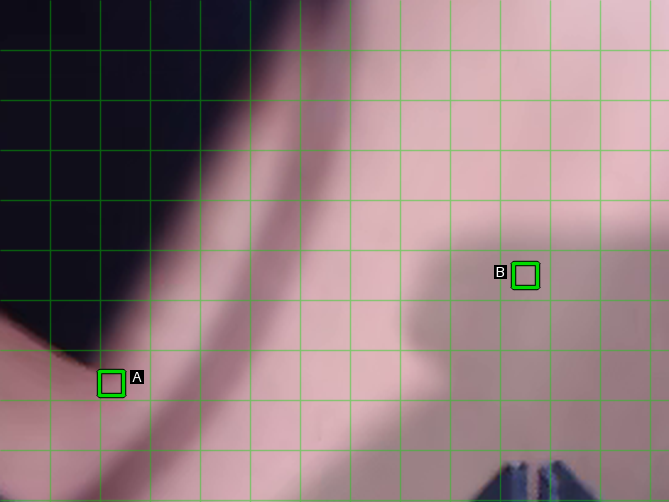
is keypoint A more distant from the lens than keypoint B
Yes
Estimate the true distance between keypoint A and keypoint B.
105 mm
